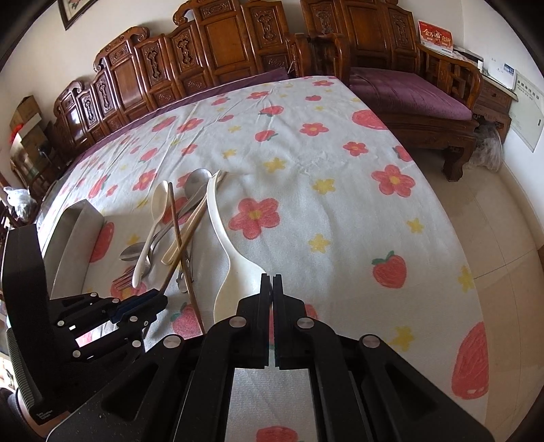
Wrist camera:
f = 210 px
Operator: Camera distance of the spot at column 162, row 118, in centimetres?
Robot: Around 50.9 centimetres.
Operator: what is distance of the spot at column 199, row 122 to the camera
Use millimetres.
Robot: Around 406 millimetres.
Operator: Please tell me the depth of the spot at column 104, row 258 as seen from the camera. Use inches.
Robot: Around 9.4 inches.
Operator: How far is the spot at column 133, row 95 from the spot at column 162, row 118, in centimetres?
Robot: Around 90.5 centimetres.
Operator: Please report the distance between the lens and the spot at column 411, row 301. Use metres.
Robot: Around 0.141 metres.
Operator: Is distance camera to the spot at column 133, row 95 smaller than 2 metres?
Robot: Yes.
